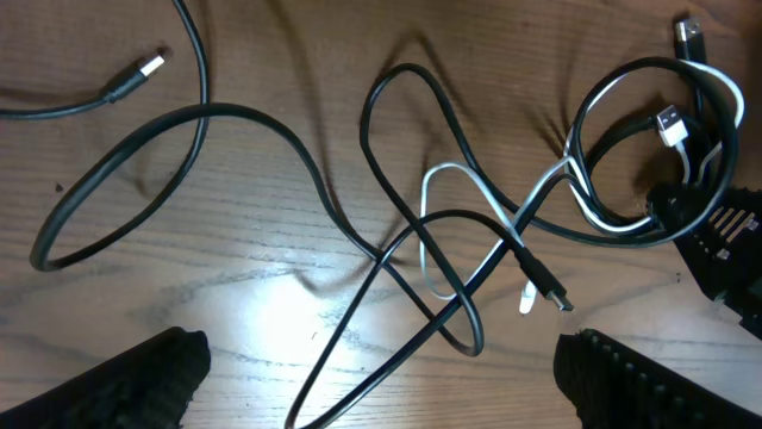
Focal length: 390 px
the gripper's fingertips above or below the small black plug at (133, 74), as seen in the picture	below
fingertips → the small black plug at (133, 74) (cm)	19.2
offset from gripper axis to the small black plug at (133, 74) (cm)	12.7 left and 5.1 up
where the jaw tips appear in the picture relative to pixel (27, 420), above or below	above
